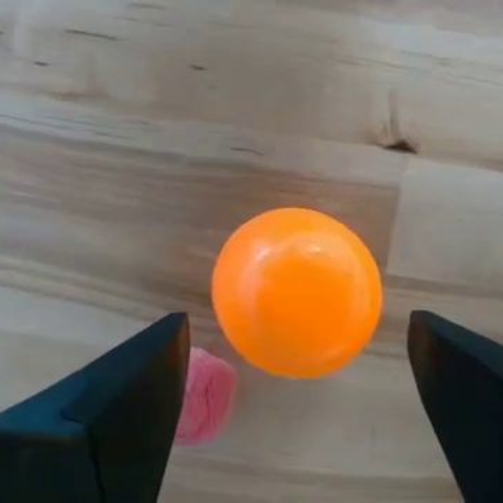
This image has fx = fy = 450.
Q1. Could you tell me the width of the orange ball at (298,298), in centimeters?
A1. around 5.1 centimeters

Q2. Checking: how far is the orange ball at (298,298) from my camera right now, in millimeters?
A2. around 126 millimeters

